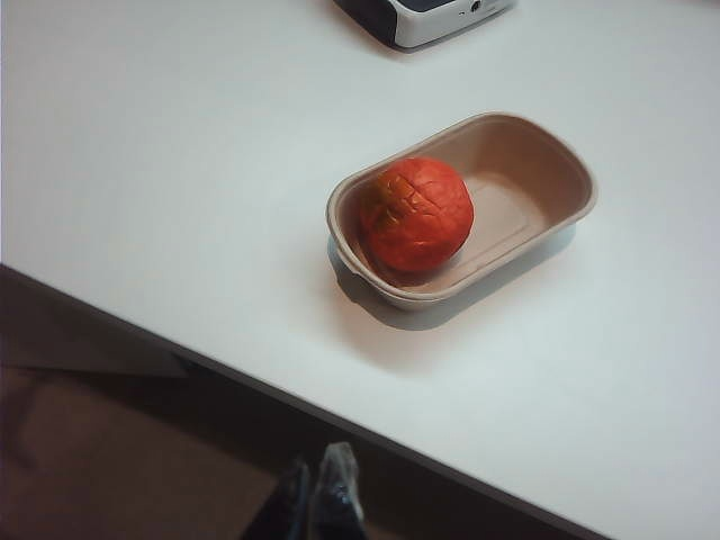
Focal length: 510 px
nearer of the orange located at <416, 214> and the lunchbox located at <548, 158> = orange
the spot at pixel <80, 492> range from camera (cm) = 99
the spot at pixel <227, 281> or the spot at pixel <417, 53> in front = spot at pixel <227, 281>
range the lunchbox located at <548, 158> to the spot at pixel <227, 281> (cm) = 25
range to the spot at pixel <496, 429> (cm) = 31
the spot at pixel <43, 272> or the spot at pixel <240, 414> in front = spot at pixel <43, 272>
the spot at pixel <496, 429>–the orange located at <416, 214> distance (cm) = 14
